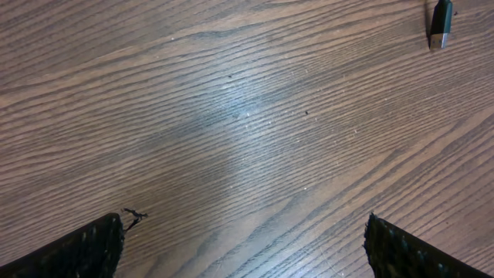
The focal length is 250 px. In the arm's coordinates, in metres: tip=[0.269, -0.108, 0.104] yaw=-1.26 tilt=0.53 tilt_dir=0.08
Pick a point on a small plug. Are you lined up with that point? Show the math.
Small plug: pixel (440, 28)
Going straight down, the gripper lands at: (228, 187)
Offset right in the image: about 0.189 m
Offset up in the image: about 0.145 m
Image right, in the arm's axes = (cos(yaw), sin(yaw)) = (cos(-1.26), sin(-1.26)) = (0.306, -0.952)
Image up, in the arm's axes = (-sin(yaw), cos(yaw)) = (0.952, 0.306)
Move = offset right * image right + offset up * image up = 0.189 * (0.306, -0.952) + 0.145 * (0.952, 0.306) = (0.196, -0.136) m
New position = tip + move = (0.269, -0.108) + (0.196, -0.136) = (0.465, -0.244) m
Length of the move = sqrt(0.196^2 + (-0.136)^2) = 0.239 m
Lined up (within 0.02 m)? 0.239 >= 0.02, so no
